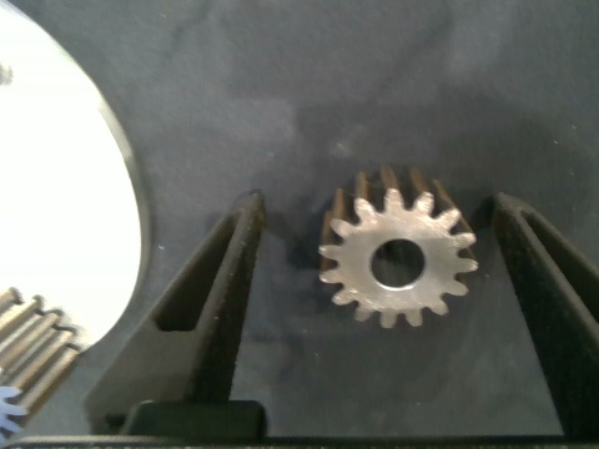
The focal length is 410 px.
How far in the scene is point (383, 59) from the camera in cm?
10.9

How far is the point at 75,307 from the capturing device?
0.15 meters

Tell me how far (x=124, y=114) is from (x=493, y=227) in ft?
0.38

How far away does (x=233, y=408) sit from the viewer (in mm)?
64

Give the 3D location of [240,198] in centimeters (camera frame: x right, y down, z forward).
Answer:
(-1.8, -0.8, 13.0)

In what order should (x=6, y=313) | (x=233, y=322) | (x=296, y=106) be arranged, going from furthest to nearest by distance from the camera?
(x=6, y=313)
(x=296, y=106)
(x=233, y=322)

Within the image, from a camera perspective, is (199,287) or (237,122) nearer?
(199,287)

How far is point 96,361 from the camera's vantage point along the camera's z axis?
164mm

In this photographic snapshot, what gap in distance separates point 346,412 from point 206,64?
136 millimetres

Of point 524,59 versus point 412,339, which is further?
point 412,339

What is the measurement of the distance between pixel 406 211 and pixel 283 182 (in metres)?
0.04

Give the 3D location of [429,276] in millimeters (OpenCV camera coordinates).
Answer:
(36, 14, 108)

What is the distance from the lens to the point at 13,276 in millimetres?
144

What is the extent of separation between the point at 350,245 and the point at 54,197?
0.09m

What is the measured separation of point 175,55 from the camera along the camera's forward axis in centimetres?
11.6

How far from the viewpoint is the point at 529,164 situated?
0.11 metres

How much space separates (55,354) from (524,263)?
0.15 meters

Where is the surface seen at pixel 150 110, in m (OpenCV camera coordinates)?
(-0.043, -0.033, 0.123)

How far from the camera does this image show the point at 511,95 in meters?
0.11

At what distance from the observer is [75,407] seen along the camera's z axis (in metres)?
0.18

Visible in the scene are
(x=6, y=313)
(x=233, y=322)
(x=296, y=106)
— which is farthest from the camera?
(x=6, y=313)

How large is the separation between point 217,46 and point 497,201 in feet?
0.30

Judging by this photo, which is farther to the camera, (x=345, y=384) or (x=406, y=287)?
(x=345, y=384)
